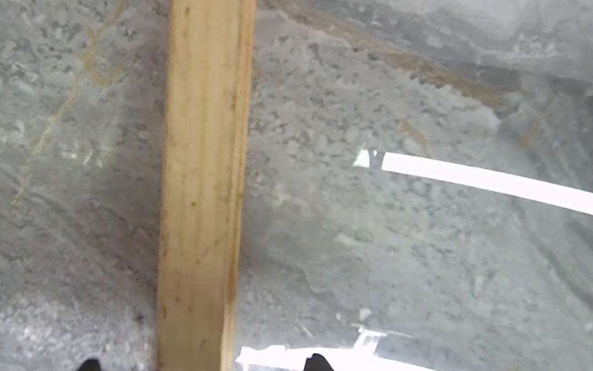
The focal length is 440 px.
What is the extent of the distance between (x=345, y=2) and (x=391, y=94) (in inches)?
1.00

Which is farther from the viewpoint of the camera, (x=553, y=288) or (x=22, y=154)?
(x=553, y=288)

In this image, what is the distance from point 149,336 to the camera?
0.380 feet

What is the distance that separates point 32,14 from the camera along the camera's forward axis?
0.087 metres

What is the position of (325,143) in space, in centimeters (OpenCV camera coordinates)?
(0.6, -1.1, 11.7)

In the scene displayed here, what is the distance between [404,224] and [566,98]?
0.179 ft

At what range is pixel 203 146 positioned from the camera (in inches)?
3.56

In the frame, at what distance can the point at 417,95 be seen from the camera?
122mm

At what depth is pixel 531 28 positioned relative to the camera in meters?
0.127

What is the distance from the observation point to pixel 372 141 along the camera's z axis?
12.1 cm

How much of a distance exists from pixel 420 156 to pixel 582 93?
4.9 centimetres

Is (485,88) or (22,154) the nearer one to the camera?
(22,154)

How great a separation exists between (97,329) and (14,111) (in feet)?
0.186

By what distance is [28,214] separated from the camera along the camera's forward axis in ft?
0.321

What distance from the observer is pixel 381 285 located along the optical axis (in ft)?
0.437

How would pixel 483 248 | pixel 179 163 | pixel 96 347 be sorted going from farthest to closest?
pixel 483 248
pixel 96 347
pixel 179 163

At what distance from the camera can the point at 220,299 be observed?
0.327ft

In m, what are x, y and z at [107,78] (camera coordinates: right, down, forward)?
(-0.045, -0.024, 0.096)

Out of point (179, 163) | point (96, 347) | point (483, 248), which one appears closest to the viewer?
point (179, 163)

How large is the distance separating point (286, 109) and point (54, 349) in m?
0.084

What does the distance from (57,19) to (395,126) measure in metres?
0.089

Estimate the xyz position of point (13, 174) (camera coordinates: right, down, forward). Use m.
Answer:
(-0.068, -0.002, 0.095)

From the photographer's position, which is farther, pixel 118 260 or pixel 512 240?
pixel 512 240
